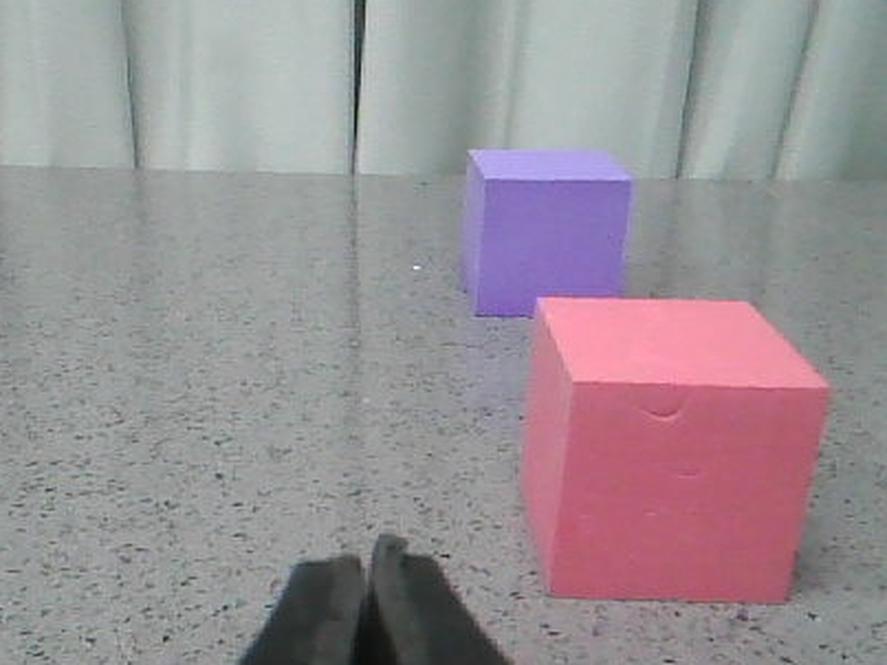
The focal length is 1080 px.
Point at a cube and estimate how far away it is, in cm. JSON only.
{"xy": [676, 415], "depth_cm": 25.1}
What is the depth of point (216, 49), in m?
0.678
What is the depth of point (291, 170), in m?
0.707
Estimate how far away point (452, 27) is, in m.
0.678
